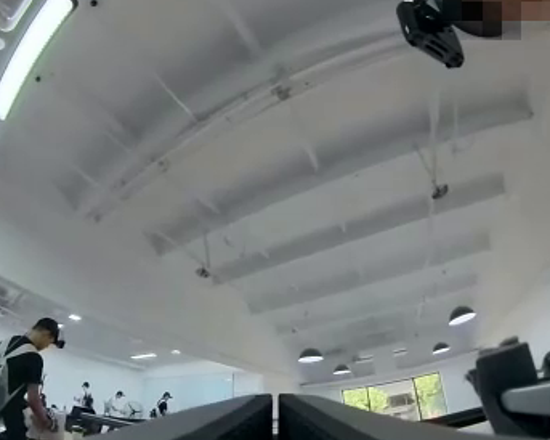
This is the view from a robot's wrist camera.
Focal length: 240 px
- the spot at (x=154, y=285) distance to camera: 3.502 meters
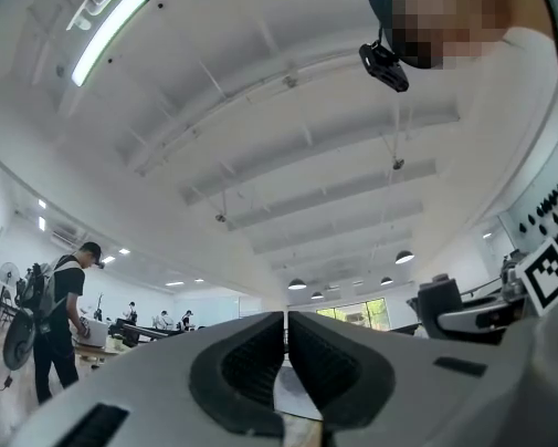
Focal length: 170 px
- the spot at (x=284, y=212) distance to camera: 3.932 meters
